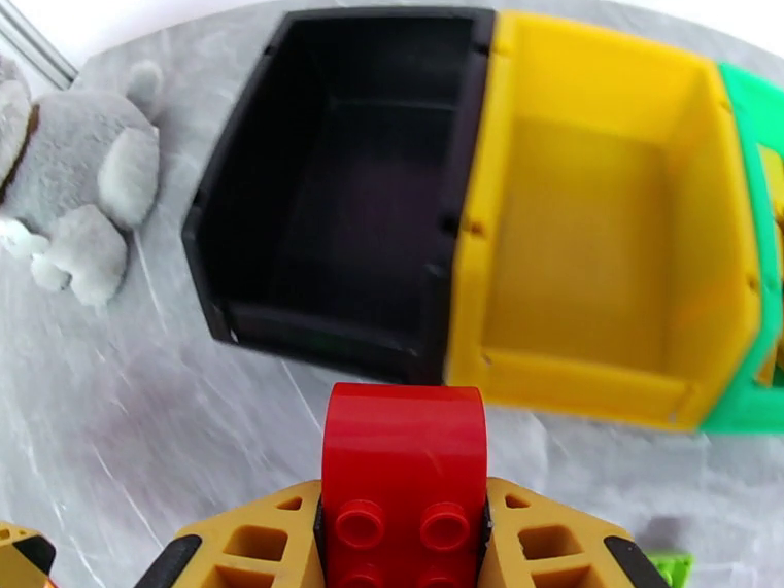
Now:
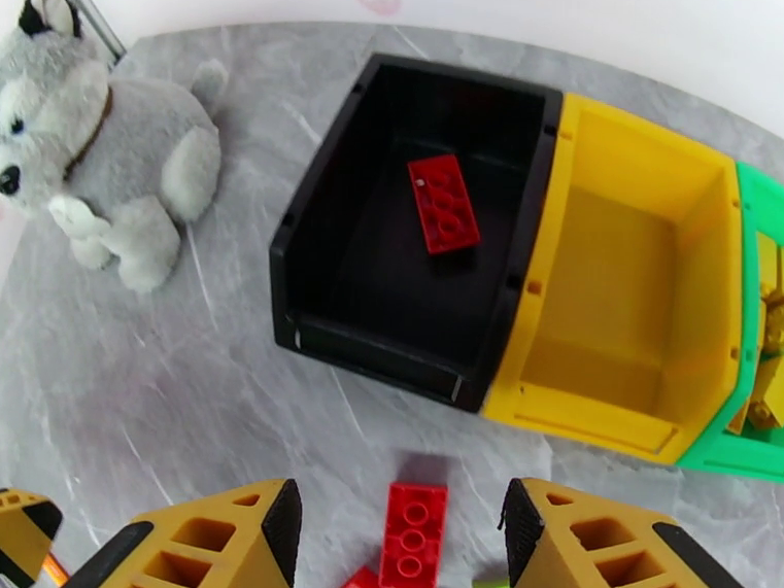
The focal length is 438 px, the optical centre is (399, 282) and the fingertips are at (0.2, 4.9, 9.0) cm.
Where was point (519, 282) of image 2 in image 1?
[455, 225]
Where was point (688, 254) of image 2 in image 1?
[680, 177]
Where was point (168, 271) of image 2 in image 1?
[117, 280]
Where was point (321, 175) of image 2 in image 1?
[230, 146]
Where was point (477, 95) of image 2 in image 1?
[401, 32]
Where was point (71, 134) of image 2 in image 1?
out of view
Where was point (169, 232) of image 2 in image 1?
[111, 239]
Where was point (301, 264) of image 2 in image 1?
[222, 247]
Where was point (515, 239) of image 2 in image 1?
[448, 176]
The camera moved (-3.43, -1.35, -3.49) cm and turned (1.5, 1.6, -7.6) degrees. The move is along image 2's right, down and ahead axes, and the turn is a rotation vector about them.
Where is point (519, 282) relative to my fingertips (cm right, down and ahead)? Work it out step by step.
In image 1: (455, 225)
Lens distortion: small
Corrected for the turn = (455, 225) rotated by (-1.5, -1.6, 7.6) degrees = (449, 244)
Disparity in x = 449 − 519 = -70 px
Pixels from centre = 449 − 399 = 50 px
Depth = (focal length × move right − pixels from centre × move ahead) ÷ disparity = (438 × (-3.43) − 50 × (-3.49)) ÷ (-70) = (-1502.34 − (-174.5)) ÷ (-70) = -1327.84 ÷ (-70) = 19.0 cm
Right of the camera ≈ 5.4 cm
Down from the camera ≈ 0.0 cm
Offset = (right, down, depth) − fingertips = (5.4, 0.0, 19.0) − (0.2, 4.9, 9.0) = (5.2, -4.9, 10.0) cm
Would closing now pinch that exact spot? no
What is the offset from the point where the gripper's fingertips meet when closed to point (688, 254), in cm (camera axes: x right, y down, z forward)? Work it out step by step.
In image 1: (680, 177)
Lens distortion: too large to triangulate
Estimated depth ≈ 23.6 cm
Right of the camera ≈ 18.9 cm
Down from the camera ≈ -1.8 cm
Offset = (right, down, depth) − fingertips = (18.9, -1.8, 23.6) − (0.2, 4.9, 9.0) = (18.7, -6.7, 14.6) cm
Would closing now pinch that exact spot? no
